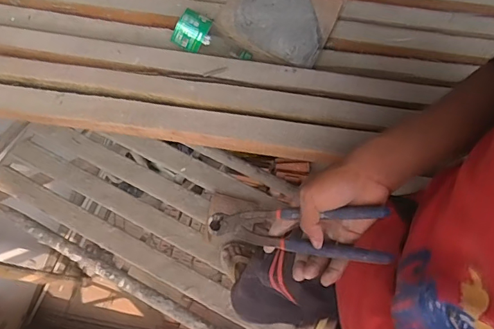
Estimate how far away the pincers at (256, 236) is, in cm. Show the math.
Edge pixels: (209, 216), (387, 216)
Actual span ≈ 19.4 cm
Span in pixels = 387 - 209 = 178 px
Focal length ≈ 430 px
Distance = focal length × actual span / span in pixels = 430 × 19.4 / 178 = 46.9 cm
